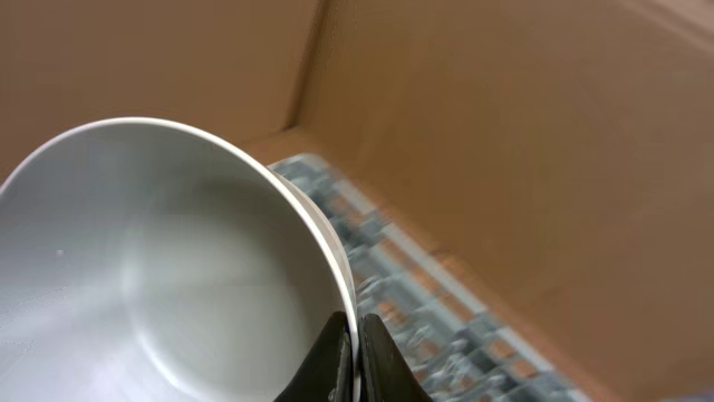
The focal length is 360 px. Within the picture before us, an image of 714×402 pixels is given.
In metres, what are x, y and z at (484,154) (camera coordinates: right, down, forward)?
(0.195, -0.067, 0.540)

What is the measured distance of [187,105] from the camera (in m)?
0.530

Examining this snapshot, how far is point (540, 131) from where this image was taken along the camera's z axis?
482 millimetres

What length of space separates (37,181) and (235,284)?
75 mm

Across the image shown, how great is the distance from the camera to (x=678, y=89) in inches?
15.05

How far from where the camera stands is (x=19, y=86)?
1.154 ft

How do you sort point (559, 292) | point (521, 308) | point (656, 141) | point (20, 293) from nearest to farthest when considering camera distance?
point (20, 293) → point (656, 141) → point (559, 292) → point (521, 308)

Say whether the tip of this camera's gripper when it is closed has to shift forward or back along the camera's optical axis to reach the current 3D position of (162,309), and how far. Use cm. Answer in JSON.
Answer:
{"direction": "forward", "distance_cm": 5.2}

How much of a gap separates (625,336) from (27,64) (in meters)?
0.793

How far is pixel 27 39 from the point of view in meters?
0.333

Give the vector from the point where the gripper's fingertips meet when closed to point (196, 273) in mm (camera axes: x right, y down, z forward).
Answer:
(-65, -4, 54)

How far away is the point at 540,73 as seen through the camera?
45.5 centimetres

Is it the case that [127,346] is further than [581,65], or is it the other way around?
[581,65]

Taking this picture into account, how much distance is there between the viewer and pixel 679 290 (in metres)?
0.452

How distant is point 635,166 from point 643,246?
0.107 meters

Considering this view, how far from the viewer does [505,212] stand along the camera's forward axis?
553mm

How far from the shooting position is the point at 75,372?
0.126 m

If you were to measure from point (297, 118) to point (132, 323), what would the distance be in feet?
2.134

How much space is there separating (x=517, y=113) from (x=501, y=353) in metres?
0.313

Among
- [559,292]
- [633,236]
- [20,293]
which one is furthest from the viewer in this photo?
[559,292]

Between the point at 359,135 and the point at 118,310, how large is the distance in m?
0.564

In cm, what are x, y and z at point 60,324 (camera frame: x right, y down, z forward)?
(-10.4, 4.5, 12.8)

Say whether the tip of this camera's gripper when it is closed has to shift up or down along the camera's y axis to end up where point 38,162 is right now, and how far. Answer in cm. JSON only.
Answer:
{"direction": "up", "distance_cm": 4.6}

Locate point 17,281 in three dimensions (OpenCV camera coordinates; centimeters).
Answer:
(-11.2, 2.7, 11.9)

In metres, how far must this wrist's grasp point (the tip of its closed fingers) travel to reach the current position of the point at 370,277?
0.420

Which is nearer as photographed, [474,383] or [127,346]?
[127,346]

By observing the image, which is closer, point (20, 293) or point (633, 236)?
point (20, 293)
